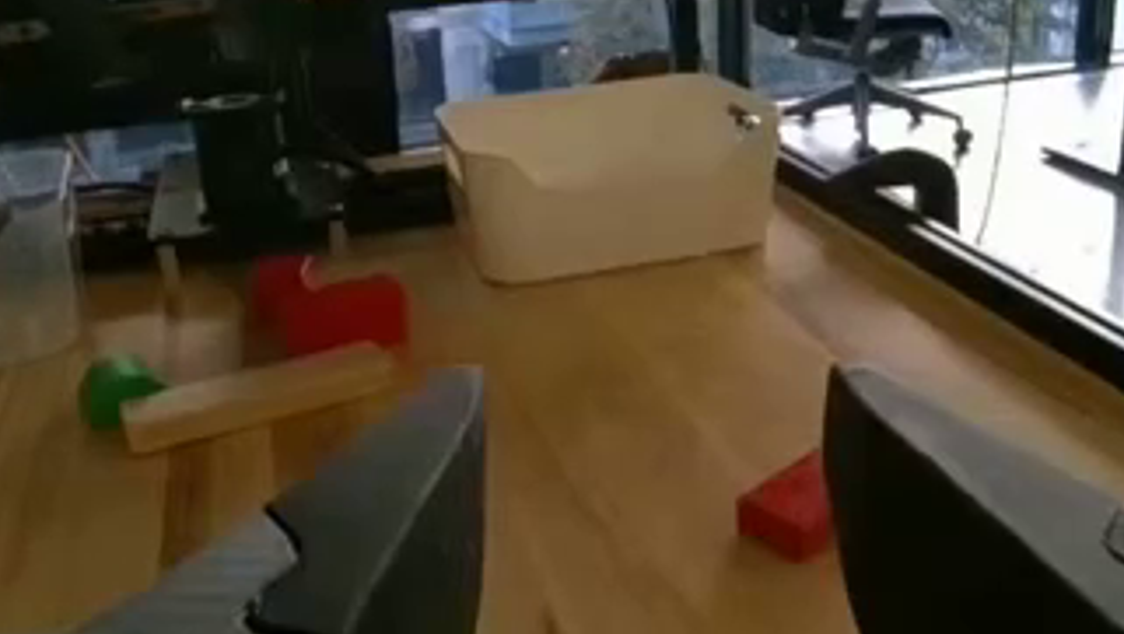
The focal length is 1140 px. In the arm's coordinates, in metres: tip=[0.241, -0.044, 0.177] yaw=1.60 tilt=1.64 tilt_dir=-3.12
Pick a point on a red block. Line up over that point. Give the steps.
Red block: pixel (786, 516)
Where the gripper would land: below the picture
Offset right in the picture ≈ 0.061 m
Offset up in the picture ≈ 0.259 m
Picture right, in the arm's axes = (cos(yaw), sin(yaw)) = (cos(1.60), sin(1.60)) = (-0.029, 1.000)
Picture up, in the arm's axes = (-sin(yaw), cos(yaw)) = (-1.000, -0.029)
Move = offset right × picture right + offset up × picture up = 0.061 × (-0.029, 1.000) + 0.259 × (-1.000, -0.029) = (-0.261, 0.053) m
Target = tip + move = (0.241, -0.044) + (-0.261, 0.053) = (-0.020, 0.009) m
Length of the move = √((-0.261)² + 0.053²) = 0.266 m
Already lined up (within 0.02 m)? 0.266 ≥ 0.02, so no
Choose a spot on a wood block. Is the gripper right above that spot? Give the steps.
Wood block: pixel (225, 404)
Where the gripper would land: below the picture
Offset right in the picture ≈ -0.173 m
Offset up in the picture ≈ 0.371 m
Picture right, in the arm's axes = (cos(yaw), sin(yaw)) = (cos(1.60), sin(1.60)) = (-0.029, 1.000)
Picture up, in the arm's axes = (-sin(yaw), cos(yaw)) = (-1.000, -0.029)
Move = offset right × picture right + offset up × picture up = -0.173 × (-0.029, 1.000) + 0.371 × (-1.000, -0.029) = (-0.366, -0.184) m
Target = tip + move = (0.241, -0.044) + (-0.366, -0.184) = (-0.125, -0.228) m
Length of the move = √((-0.366)² + (-0.184)²) = 0.410 m
Lined up (within 0.02 m)? 0.410 ≥ 0.02, so no
